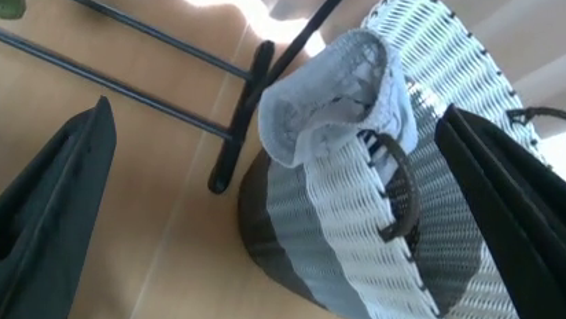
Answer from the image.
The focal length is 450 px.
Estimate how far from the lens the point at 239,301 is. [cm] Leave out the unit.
88
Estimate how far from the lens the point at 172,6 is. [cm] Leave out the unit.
95
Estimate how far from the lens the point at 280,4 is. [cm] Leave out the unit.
107
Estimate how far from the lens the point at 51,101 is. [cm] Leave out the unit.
82
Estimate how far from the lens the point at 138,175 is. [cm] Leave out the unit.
86
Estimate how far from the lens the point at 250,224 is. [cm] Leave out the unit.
85
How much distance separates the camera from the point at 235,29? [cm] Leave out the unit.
101
